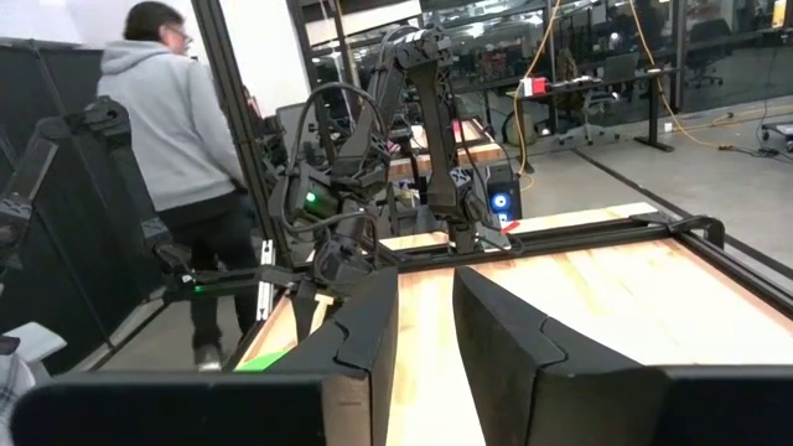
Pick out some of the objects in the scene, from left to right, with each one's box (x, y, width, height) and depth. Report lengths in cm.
- black desk: [517, 69, 161, 83], 391.2 cm
- red and white box: [520, 77, 26, 20], 362.6 cm
- black office chair: [685, 19, 46, 69], 374.0 cm

